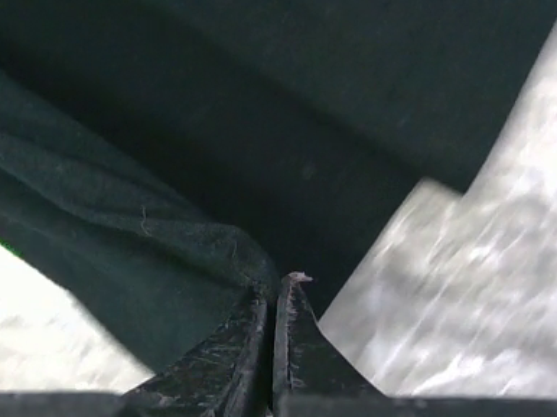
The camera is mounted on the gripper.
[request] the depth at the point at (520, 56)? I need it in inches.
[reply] About 8.6 in
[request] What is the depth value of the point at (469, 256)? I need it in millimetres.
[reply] About 230 mm
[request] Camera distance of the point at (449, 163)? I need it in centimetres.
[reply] About 22.7 cm
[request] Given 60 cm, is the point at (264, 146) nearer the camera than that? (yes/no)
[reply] Yes
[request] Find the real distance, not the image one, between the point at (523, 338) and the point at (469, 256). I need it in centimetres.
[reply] About 4.1 cm
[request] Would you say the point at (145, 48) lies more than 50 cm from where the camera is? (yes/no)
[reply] No
